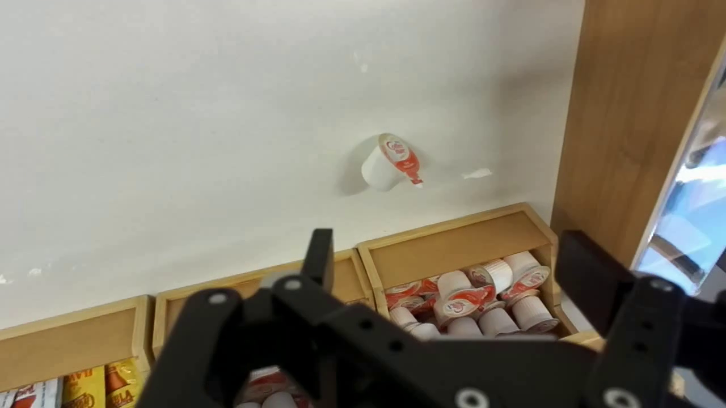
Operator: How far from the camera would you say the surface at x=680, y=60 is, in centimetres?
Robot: 21.8 centimeters
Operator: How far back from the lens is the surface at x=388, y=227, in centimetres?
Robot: 35.5 centimeters
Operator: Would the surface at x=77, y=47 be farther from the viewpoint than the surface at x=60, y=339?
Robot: No
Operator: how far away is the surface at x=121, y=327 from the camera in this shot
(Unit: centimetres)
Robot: 31.0 centimeters
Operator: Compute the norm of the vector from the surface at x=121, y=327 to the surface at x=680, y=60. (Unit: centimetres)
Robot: 39.5 centimeters
